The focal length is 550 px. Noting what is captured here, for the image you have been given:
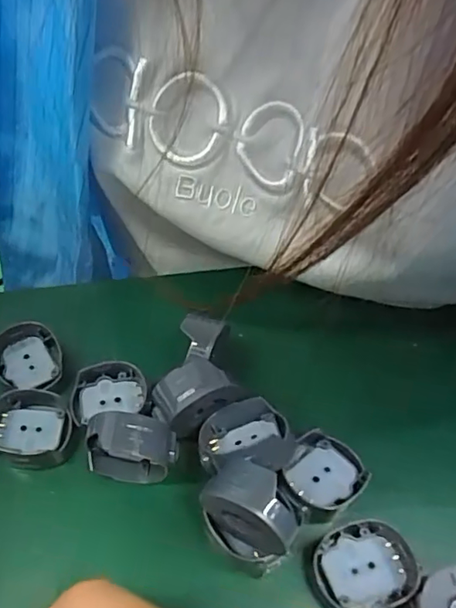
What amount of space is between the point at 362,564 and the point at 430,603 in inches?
0.77

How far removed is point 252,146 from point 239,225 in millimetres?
27

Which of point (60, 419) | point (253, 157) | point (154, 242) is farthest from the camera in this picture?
point (154, 242)

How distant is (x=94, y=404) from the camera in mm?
185

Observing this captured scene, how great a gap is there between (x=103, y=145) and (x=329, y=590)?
17.1cm

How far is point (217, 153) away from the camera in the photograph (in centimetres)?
20.6

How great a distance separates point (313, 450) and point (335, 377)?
0.122ft

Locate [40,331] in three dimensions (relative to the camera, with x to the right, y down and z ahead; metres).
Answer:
(-0.071, 0.011, 0.200)

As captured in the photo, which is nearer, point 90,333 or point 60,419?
point 60,419

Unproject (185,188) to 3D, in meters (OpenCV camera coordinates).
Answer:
(-0.017, -0.041, 0.210)

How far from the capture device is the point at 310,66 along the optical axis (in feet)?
0.585

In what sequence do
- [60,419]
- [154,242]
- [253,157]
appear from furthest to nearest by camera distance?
1. [154,242]
2. [253,157]
3. [60,419]

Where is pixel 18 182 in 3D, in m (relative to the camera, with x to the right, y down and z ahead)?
(-0.094, -0.052, 0.243)

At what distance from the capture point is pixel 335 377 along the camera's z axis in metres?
0.207

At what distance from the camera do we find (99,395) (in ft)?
0.611

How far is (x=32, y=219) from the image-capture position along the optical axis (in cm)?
26.0

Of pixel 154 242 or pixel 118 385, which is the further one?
pixel 154 242

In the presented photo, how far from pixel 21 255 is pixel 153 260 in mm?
79

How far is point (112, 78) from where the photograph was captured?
19.8 cm

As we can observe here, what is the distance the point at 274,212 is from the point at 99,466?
109 mm

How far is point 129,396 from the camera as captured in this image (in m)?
0.186

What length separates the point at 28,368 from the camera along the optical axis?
19.2cm
